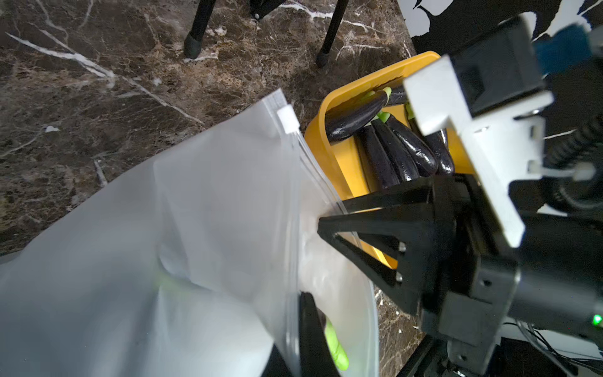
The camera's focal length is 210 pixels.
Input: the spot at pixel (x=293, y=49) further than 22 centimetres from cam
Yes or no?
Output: yes
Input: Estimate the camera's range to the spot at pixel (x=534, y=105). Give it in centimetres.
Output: Depth: 8.5 centimetres.
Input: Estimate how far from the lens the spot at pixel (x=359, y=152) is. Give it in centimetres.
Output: The depth is 35.6 centimetres.
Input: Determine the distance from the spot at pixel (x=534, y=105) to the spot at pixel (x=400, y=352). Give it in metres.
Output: Estimated: 0.392 metres.
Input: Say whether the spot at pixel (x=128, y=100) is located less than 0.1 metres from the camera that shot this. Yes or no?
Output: no
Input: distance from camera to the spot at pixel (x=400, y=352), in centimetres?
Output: I'd say 34.2 centimetres.
